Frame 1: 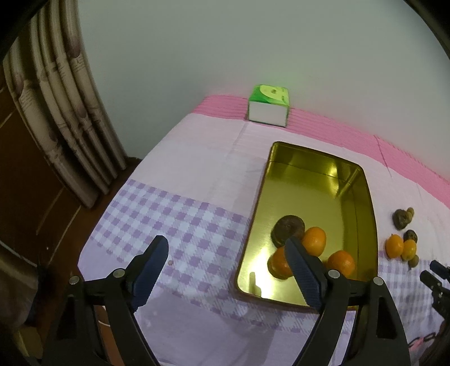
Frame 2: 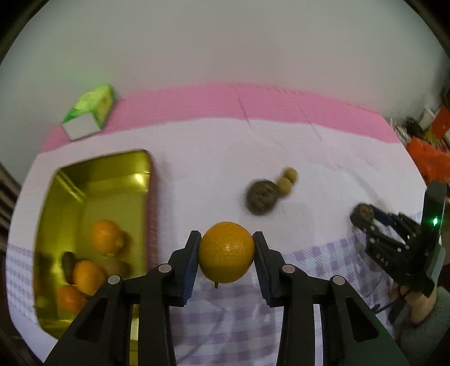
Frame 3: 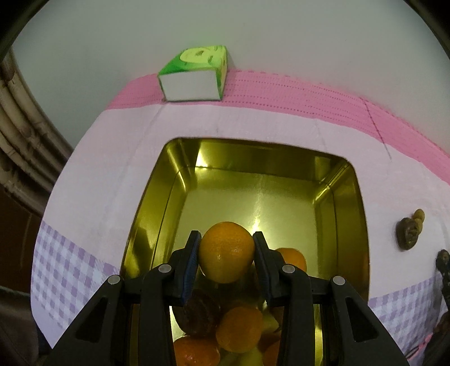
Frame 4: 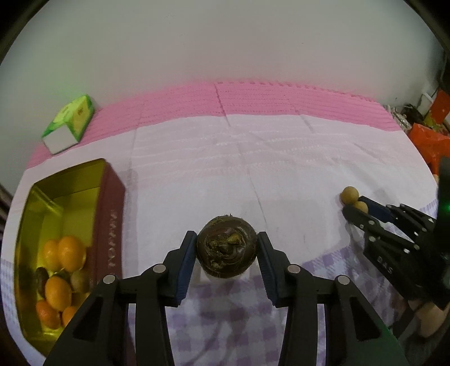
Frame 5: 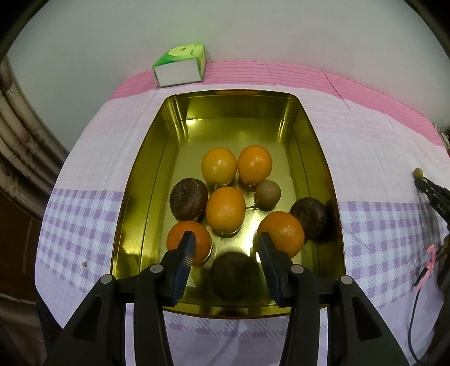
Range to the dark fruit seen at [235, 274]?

139 millimeters

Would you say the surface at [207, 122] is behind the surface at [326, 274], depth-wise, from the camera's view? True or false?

True

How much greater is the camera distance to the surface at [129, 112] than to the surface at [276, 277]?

202 millimeters

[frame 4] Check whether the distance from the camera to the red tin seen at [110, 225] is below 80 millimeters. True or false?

False

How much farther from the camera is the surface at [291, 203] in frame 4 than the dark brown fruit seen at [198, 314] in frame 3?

90 millimeters

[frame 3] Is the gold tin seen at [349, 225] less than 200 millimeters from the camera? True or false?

True

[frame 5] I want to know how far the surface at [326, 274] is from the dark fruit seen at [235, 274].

81 millimeters

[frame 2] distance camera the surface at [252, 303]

151 millimeters

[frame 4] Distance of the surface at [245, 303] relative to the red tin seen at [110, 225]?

146 millimeters

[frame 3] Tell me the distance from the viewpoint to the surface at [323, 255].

137 millimeters

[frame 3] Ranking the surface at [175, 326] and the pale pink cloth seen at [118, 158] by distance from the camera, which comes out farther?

The pale pink cloth seen at [118, 158]

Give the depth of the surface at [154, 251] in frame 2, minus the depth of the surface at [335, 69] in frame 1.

-150 millimeters

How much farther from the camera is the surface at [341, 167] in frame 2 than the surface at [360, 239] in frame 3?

162 millimeters

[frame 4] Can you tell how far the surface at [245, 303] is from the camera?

128 millimeters

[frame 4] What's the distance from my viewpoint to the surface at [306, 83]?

367 millimeters

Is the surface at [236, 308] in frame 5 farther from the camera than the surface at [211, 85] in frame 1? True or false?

False

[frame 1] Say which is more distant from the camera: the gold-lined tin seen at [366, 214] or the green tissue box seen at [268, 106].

The green tissue box

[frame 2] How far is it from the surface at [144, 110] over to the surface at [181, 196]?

237 millimeters

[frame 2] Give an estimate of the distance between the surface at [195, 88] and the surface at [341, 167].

367 millimeters

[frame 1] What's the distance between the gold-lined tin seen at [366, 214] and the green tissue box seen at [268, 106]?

299 millimeters

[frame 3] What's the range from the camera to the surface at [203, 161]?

171 millimeters

